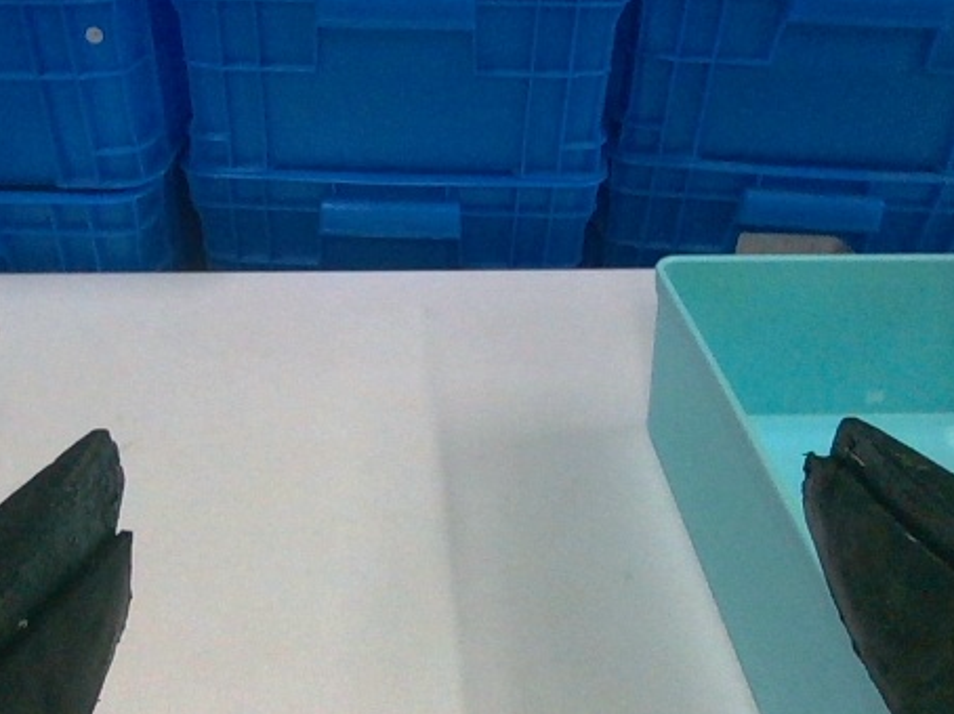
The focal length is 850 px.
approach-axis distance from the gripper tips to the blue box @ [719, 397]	18.8 centimetres
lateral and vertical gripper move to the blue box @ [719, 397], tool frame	Right by 12.1 centimetres, down by 15.5 centimetres
